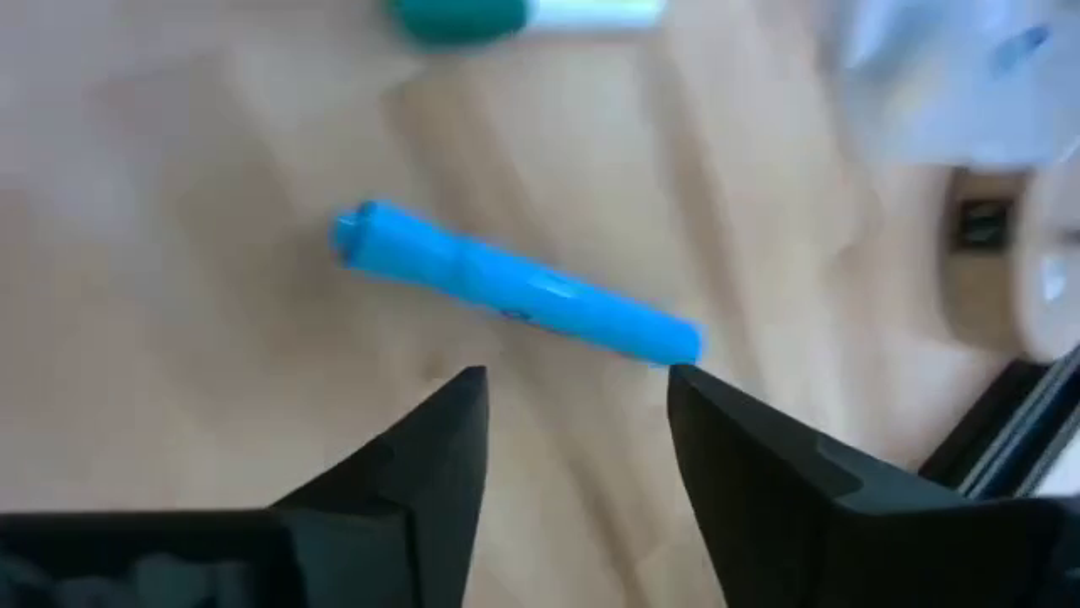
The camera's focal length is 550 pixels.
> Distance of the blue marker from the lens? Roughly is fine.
15 cm
